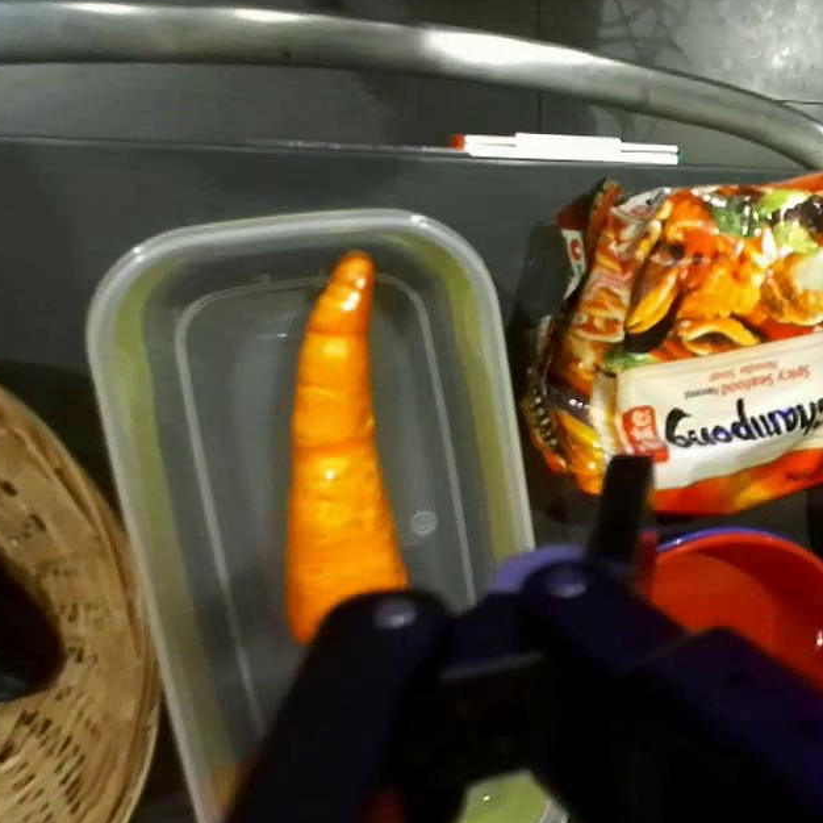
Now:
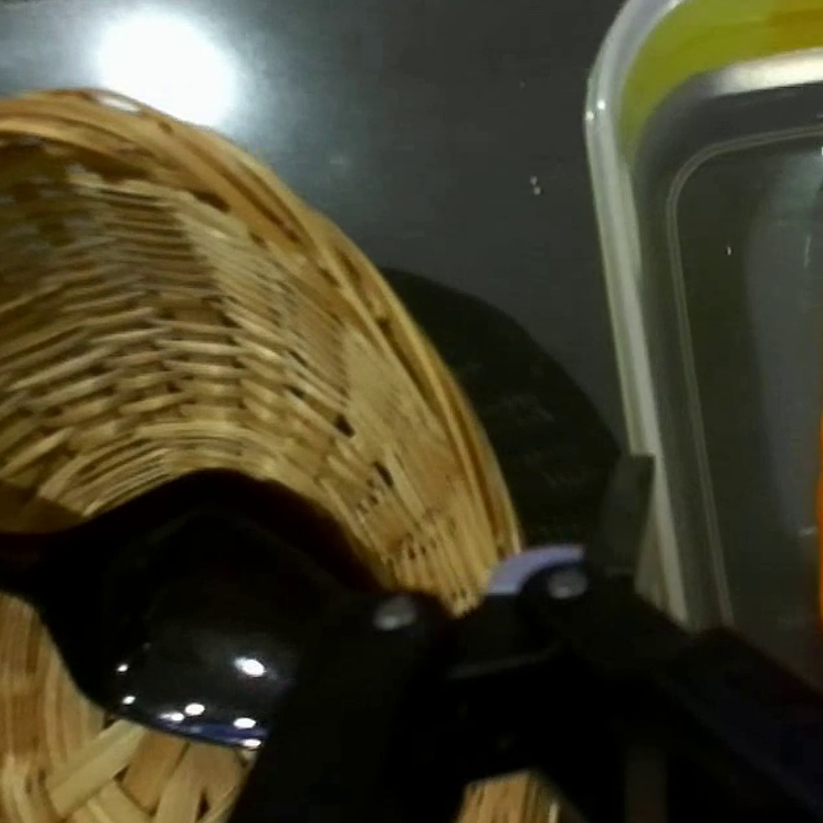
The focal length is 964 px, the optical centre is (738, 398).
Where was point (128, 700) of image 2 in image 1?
out of view
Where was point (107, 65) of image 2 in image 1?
out of view
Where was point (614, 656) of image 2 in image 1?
on the gripper
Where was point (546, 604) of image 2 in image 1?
on the gripper
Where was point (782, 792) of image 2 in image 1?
on the gripper
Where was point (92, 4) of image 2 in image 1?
out of view
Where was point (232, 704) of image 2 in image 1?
out of view
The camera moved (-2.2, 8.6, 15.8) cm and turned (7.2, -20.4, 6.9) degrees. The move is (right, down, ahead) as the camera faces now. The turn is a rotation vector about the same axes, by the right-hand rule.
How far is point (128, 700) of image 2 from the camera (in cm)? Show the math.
Match in image 1: out of view, so can't triangulate
Estimated depth ≈ 20.0 cm
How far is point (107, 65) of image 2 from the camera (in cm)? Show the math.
Match in image 1: out of view, so can't triangulate
Estimated depth ≈ 22.1 cm
